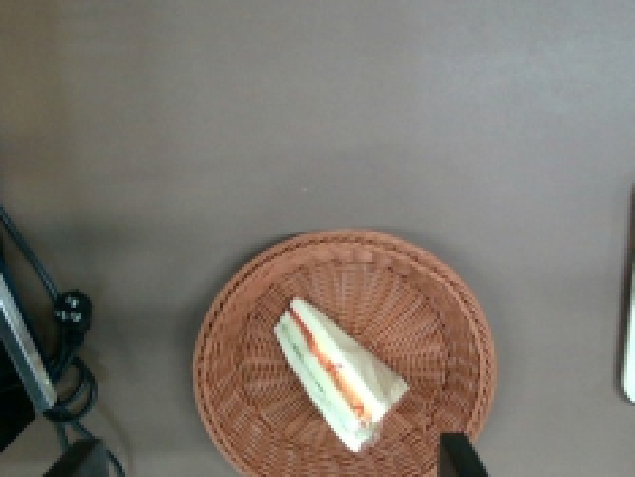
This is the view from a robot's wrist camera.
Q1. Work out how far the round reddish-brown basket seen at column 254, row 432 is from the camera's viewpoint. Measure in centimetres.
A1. Approx. 59.1 cm

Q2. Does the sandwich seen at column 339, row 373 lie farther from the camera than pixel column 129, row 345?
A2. No

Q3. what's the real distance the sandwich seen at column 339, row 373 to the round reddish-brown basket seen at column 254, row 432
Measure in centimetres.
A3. Approx. 14.8 cm

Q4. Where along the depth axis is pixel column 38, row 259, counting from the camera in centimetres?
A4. Approx. 58.1 cm

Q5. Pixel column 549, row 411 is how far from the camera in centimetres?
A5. Approx. 60.5 cm

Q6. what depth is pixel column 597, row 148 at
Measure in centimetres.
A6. Approx. 54.8 cm

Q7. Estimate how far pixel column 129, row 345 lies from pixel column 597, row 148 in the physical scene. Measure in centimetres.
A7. Approx. 51.4 cm

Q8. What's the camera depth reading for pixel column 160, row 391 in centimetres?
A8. Approx. 60.8 cm

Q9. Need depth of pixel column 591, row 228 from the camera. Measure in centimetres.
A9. Approx. 56.4 cm

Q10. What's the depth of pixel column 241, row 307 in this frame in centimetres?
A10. Approx. 55.9 cm

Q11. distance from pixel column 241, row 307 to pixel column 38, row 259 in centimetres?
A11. Approx. 21.1 cm

